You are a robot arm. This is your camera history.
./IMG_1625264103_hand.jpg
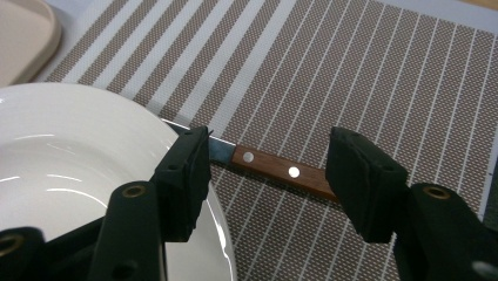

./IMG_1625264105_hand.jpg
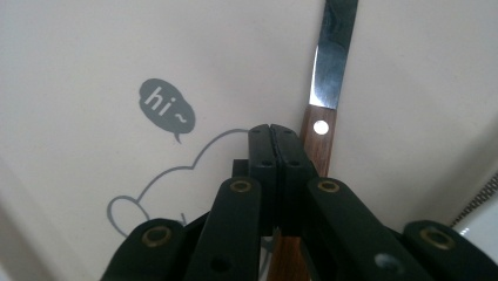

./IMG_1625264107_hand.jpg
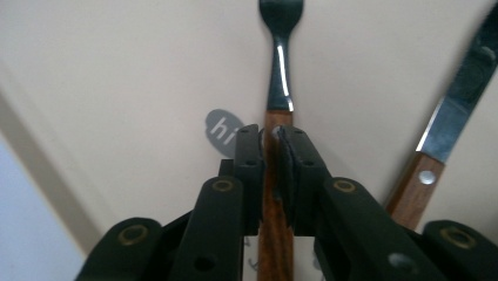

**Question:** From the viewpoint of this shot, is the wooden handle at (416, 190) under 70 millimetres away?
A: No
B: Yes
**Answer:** A

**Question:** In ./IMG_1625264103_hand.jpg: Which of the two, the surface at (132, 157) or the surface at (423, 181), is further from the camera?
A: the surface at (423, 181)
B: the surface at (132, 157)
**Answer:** A

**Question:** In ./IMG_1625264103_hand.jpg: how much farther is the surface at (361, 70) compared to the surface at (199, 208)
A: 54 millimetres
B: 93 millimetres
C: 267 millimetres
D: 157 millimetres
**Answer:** B

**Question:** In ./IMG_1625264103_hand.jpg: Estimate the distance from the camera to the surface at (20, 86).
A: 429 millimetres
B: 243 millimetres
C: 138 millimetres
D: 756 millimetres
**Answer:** C

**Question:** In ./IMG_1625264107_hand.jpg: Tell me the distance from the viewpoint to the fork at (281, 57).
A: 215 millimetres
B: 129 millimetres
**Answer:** B

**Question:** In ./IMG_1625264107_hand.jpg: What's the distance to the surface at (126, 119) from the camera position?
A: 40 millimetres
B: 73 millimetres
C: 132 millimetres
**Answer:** C

